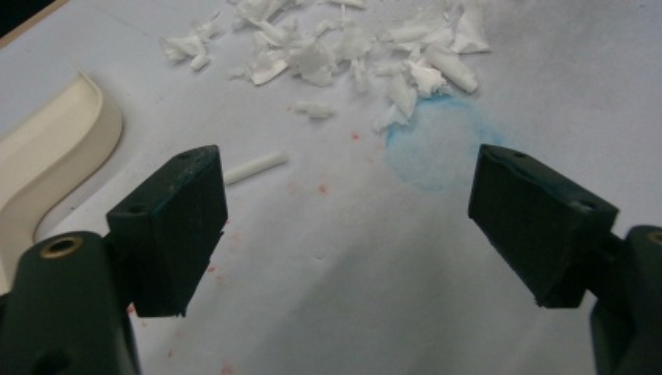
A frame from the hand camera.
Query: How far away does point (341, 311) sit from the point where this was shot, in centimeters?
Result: 11.4
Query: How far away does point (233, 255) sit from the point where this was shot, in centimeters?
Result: 13.5
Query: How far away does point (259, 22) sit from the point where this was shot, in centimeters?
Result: 21.2
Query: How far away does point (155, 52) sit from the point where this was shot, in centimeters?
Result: 23.3
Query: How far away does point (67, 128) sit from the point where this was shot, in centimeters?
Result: 20.7
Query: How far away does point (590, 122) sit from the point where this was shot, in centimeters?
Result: 12.6
